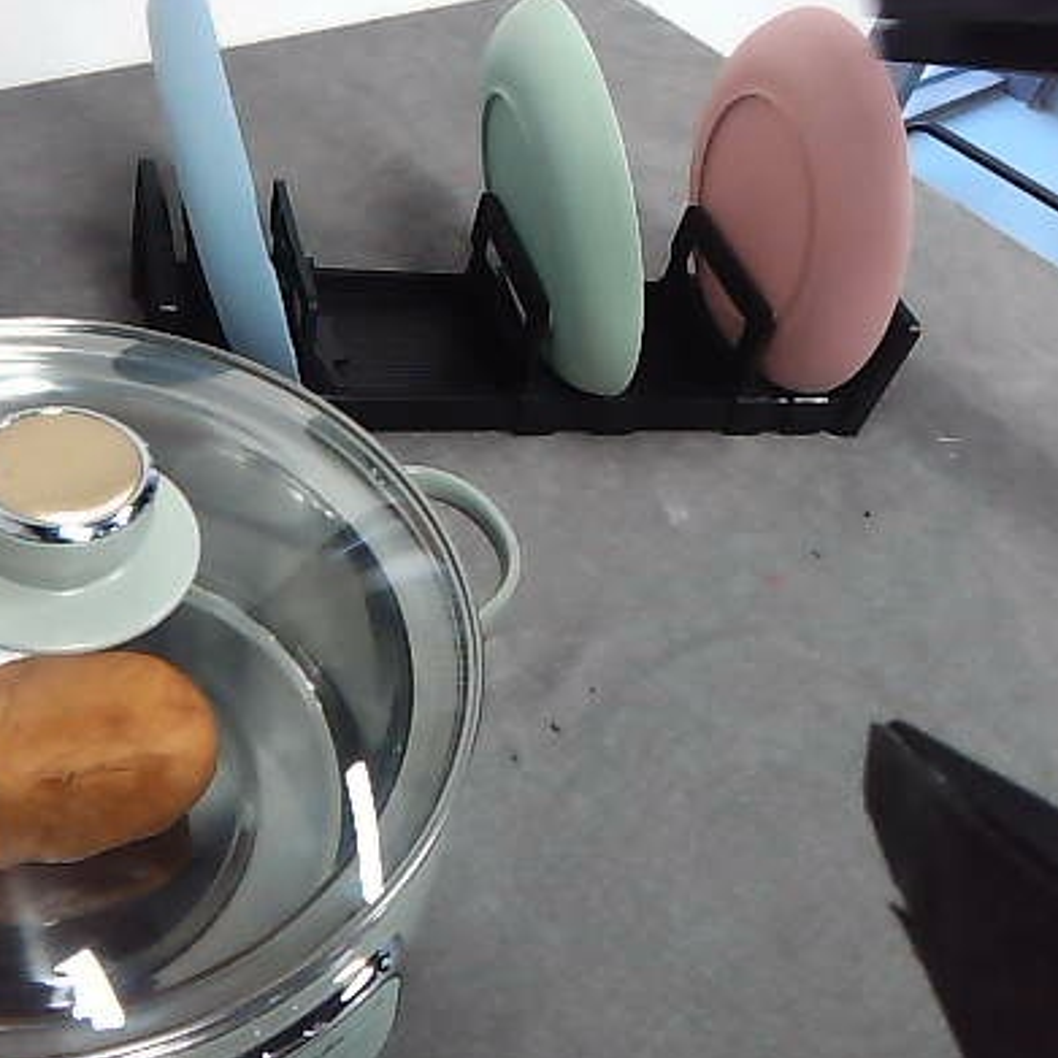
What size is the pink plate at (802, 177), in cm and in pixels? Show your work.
Actual size ≈ 17.4 cm
Edges: (749, 40), (876, 347)
Apparent size = sqrt((876 - 749)^2 + (347 - 40)^2) = 332 px
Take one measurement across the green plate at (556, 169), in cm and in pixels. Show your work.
Actual size ≈ 19.5 cm
Edges: (520, 2), (604, 393)
Apparent size = sqrt((604 - 520)^2 + (393 - 2)^2) = 400 px
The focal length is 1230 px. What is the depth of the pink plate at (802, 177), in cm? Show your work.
Distance = focal length * actual size / apparent size = 1230 * 17.4 / 332 = 64.5 cm
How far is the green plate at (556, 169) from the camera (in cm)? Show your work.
Distance = focal length * actual size / apparent size = 1230 * 19.5 / 400 = 60.0 cm
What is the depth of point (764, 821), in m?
0.509
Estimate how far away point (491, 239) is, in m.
0.687
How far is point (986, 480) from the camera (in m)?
0.717
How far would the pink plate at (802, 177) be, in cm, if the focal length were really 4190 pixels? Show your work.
Distance = focal length * actual size / apparent size = 4190 * 17.4 / 332 = 219.6 cm
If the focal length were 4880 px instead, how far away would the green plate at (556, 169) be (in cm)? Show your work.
Distance = focal length * actual size / apparent size = 4880 * 19.5 / 400 = 237.9 cm
